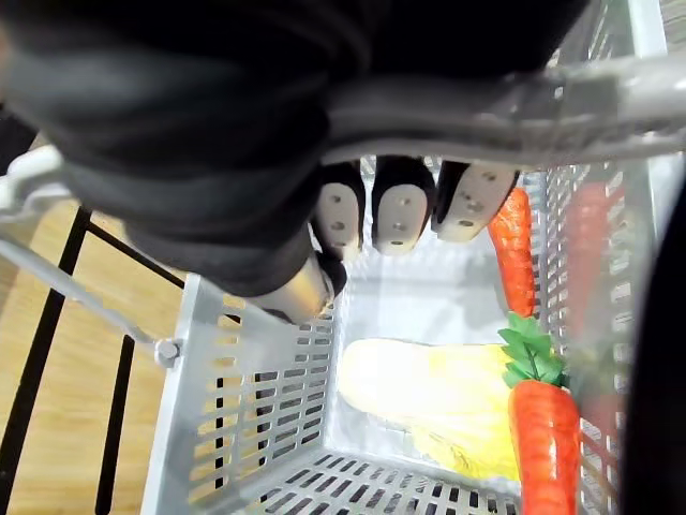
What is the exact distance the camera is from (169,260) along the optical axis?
68 millimetres

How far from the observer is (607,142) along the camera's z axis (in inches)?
2.12

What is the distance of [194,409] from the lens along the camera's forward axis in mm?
199

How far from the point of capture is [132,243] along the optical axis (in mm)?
67

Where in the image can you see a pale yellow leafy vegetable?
(429, 398)

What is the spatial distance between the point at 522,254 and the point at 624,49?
0.486 ft

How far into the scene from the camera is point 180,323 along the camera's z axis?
196 mm

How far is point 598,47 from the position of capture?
0.489 feet

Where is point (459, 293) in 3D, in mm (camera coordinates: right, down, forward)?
(116, 22, 300)

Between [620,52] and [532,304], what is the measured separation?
0.543 feet

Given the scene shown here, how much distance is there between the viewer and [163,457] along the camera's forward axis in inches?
7.26

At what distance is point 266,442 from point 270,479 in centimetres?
2.7

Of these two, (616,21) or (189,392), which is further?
(189,392)

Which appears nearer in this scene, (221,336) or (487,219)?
(487,219)

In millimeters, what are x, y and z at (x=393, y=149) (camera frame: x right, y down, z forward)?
(11, -23, 62)

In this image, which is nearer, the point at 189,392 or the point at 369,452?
the point at 189,392

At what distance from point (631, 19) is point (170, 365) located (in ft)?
0.90

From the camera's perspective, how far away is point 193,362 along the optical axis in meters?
0.20
